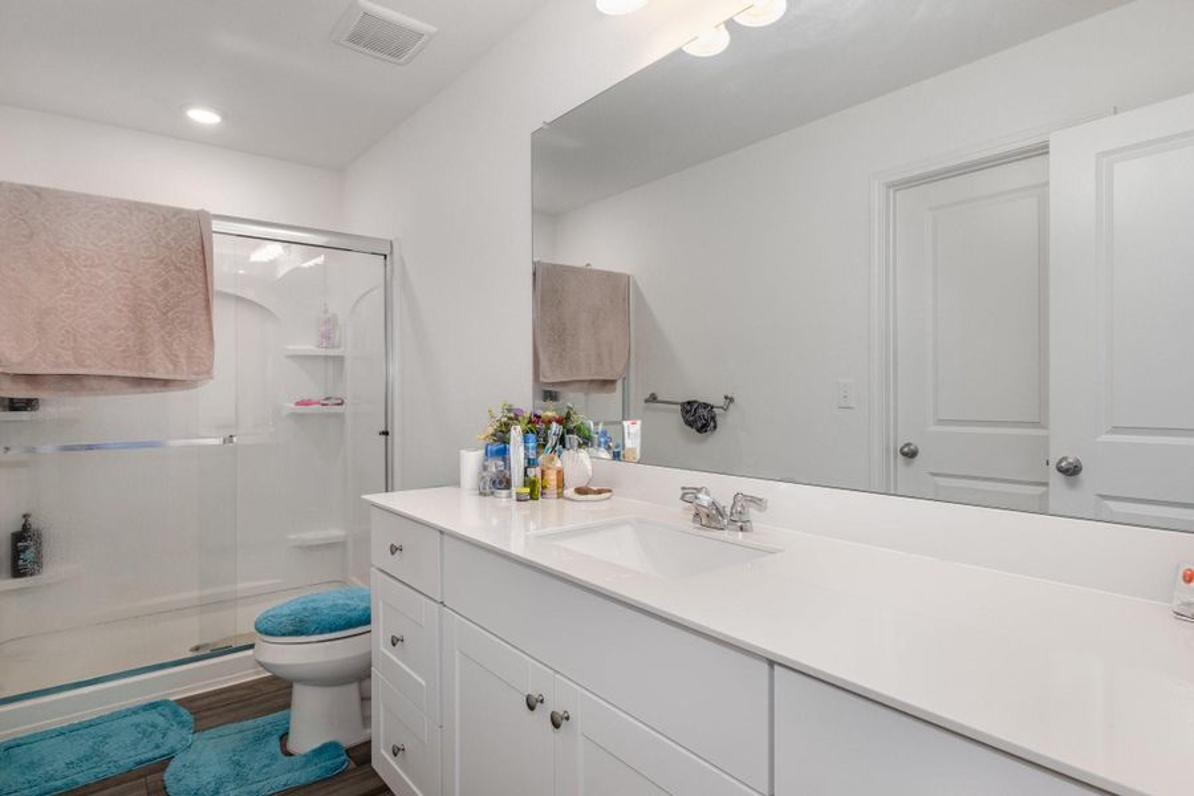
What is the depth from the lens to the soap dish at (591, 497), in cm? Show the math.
Edges: (563, 495), (612, 496)
Actual span across the line of sight ≈ 14.0 cm
Apparent span = sqrt((612 - 563)^2 + (496 - 495)^2) = 49 px
Focal length ≈ 630 px
Depth = focal length * actual span / apparent span = 630 * 14.0 / 49 = 180.0 cm
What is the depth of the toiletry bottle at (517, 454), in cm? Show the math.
Edges: (516, 425), (518, 491)
Actual span across the line of sight ≈ 19.4 cm
Apparent span = sqrt((518 - 516)^2 + (491 - 425)^2) = 66 px
Depth = focal length * actual span / apparent span = 630 * 19.4 / 66 = 185.2 cm
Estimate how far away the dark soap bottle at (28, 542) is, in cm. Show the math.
Edges: (26, 512), (26, 577)
Actual span across the line of sight ≈ 25.0 cm
Apparent span = 577 - 512 = 65 px
Depth = focal length * actual span / apparent span = 630 * 25.0 / 65 = 242.3 cm
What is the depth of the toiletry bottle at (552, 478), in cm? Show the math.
Edges: (550, 452), (552, 498)
Actual span across the line of sight ≈ 13.6 cm
Apparent span = sqrt((552 - 550)^2 + (498 - 452)^2) = 46 px
Depth = focal length * actual span / apparent span = 630 * 13.6 / 46 = 186.3 cm
